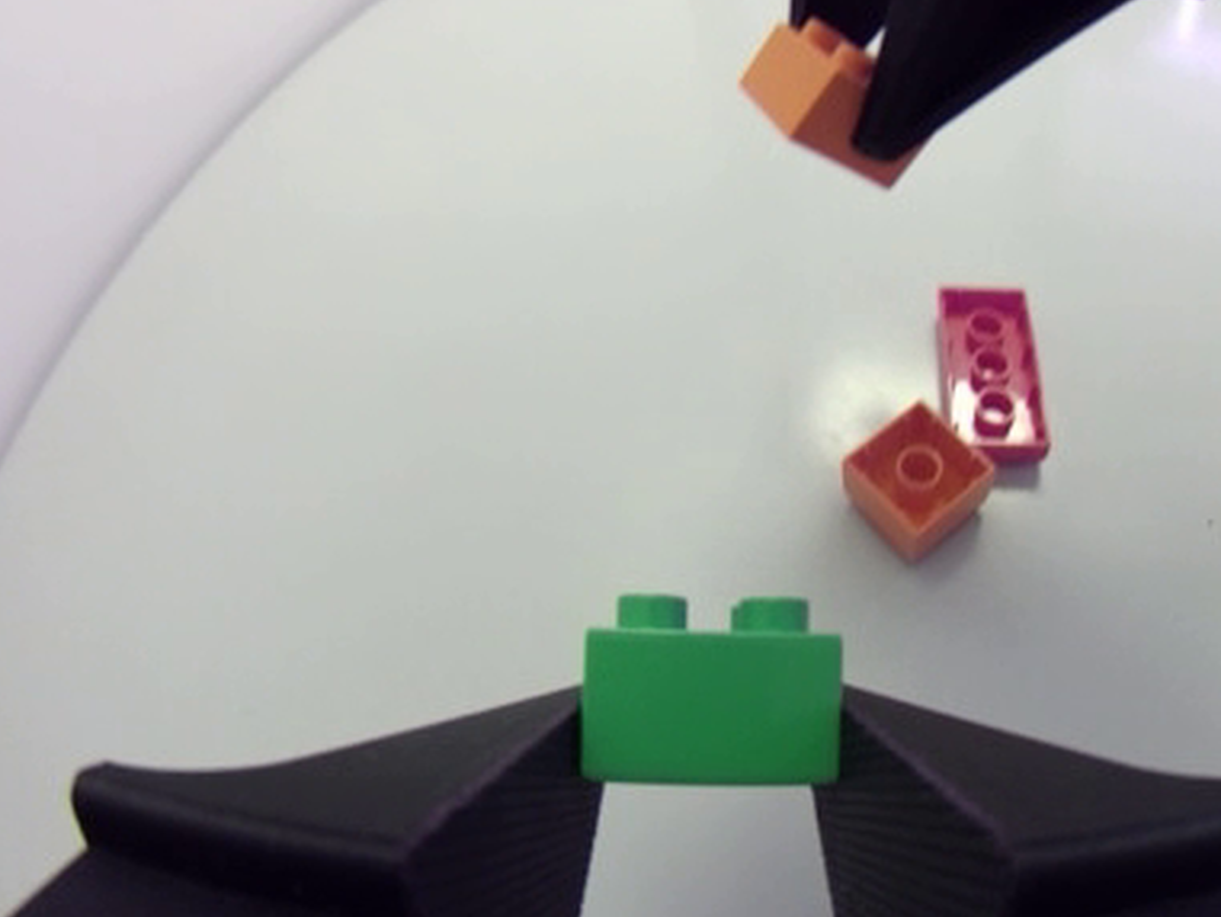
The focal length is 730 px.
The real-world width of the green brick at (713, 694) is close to 2.1 centimetres.
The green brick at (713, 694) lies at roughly 9.8 centimetres from the camera.
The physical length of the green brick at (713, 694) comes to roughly 3.6 centimetres.
